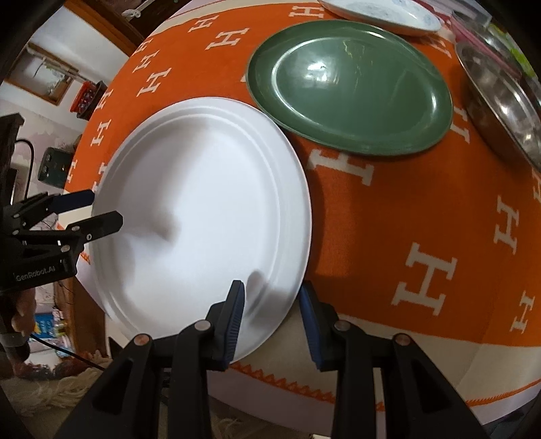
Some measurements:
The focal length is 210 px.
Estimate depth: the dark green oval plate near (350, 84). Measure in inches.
5.1 inches
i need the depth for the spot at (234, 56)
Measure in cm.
16.2 centimetres
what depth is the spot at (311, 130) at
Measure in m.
0.130 metres
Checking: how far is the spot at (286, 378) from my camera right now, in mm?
126 millimetres
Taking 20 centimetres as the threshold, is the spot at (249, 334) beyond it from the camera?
no
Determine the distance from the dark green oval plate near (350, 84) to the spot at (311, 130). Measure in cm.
6.2 centimetres
